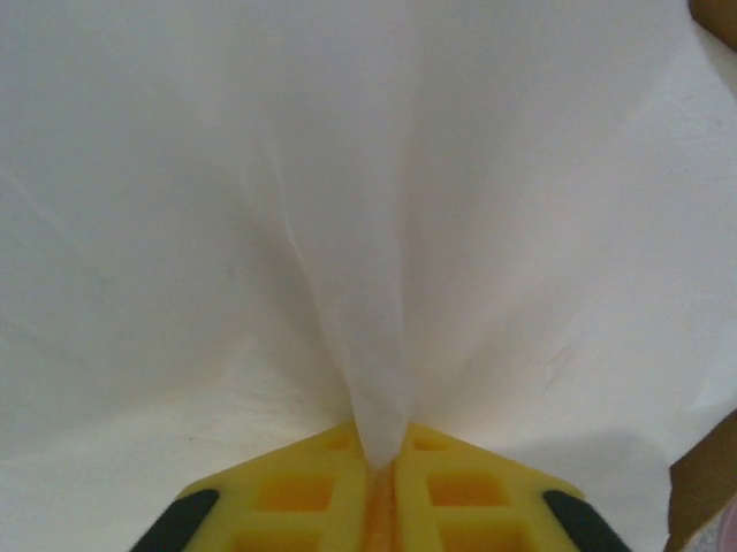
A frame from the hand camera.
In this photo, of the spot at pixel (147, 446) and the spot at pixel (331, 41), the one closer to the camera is the spot at pixel (331, 41).
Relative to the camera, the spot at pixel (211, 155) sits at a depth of 9.0 cm.
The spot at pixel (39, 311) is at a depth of 9.3 cm.
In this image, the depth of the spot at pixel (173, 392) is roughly 10.3 cm.
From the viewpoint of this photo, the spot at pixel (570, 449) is 10.4 cm away.
